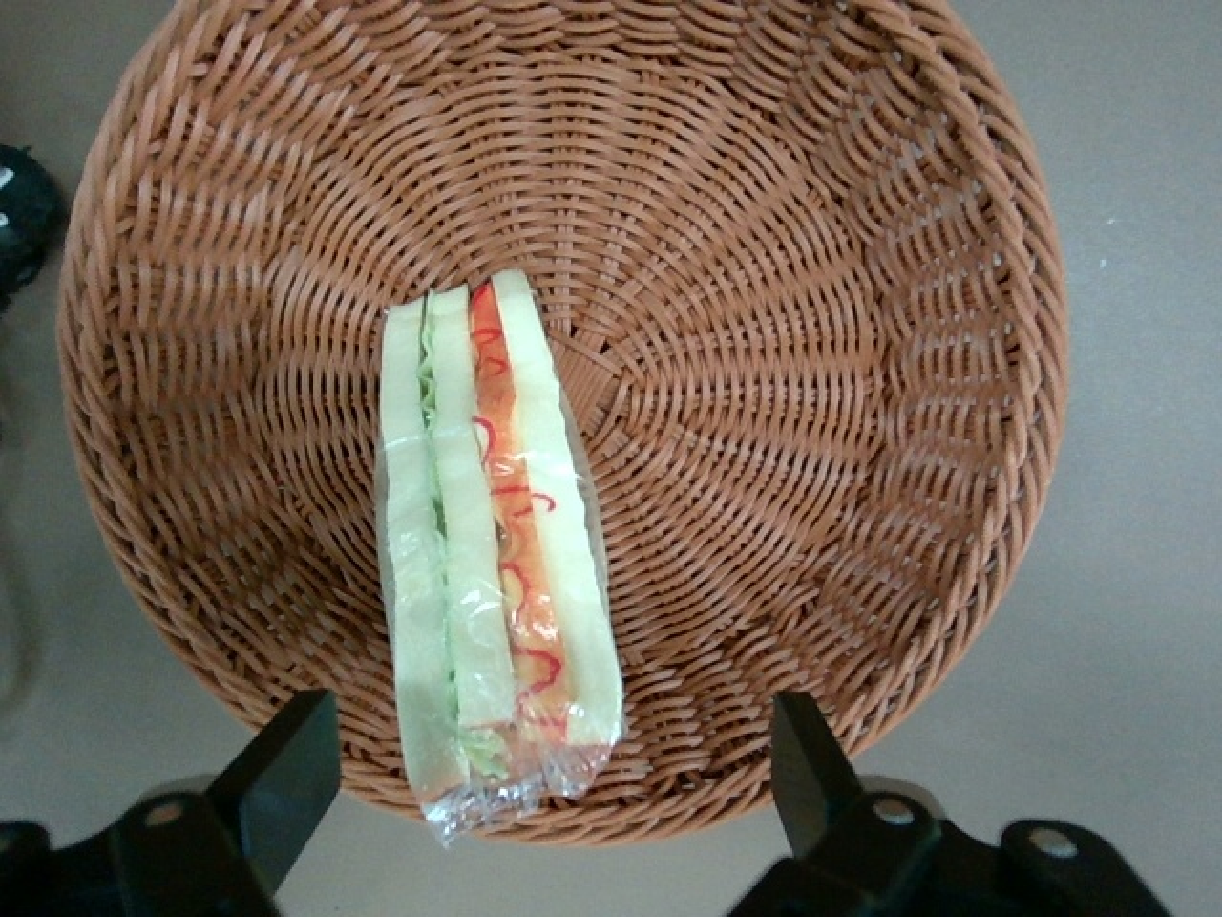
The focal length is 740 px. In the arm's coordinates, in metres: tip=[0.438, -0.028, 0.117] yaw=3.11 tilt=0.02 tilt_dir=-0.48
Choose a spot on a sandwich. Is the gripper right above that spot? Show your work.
Sandwich: at (487, 574)
Where the gripper would land: (561, 705)
Gap right in the picture: about -0.018 m
Gap up in the picture: about 0.026 m
Picture right, in the arm's axes = (cos(yaw), sin(yaw)) = (cos(3.11), sin(3.11)) = (-1.000, 0.032)
Picture up, in the arm's axes = (-sin(yaw), cos(yaw)) = (-0.032, -1.000)
Move = gap right * picture right + gap up * picture up = -0.018 * (-1.000, 0.032) + 0.026 * (-0.032, -1.000) = (0.017, -0.027) m
New position = tip + move = (0.438, -0.028) + (0.017, -0.027) = (0.455, -0.055) m
Distance to move = sqrt(0.017^2 + (-0.027)^2) = 0.032 m
Lined up (within 0.02 m)? 0.032 >= 0.02, so no
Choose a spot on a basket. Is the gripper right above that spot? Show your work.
Basket: at (860, 383)
Where the gripper would land: (561, 705)
Gap right in the picture: about 0.094 m
Gap up in the picture: about 0.066 m
Picture right, in the arm's axes = (cos(yaw), sin(yaw)) = (cos(3.11), sin(3.11)) = (-1.000, 0.032)
Picture up, in the arm's axes = (-sin(yaw), cos(yaw)) = (-0.032, -1.000)
Move = gap right * picture right + gap up * picture up = 0.094 * (-1.000, 0.032) + 0.066 * (-0.032, -1.000) = (-0.096, -0.063) m
New position = tip + move = (0.438, -0.028) + (-0.096, -0.063) = (0.342, -0.091) m
Distance to move = sqrt((-0.096)^2 + (-0.063)^2) = 0.115 m
Lined up (within 0.02 m)? 0.115 >= 0.02, so no
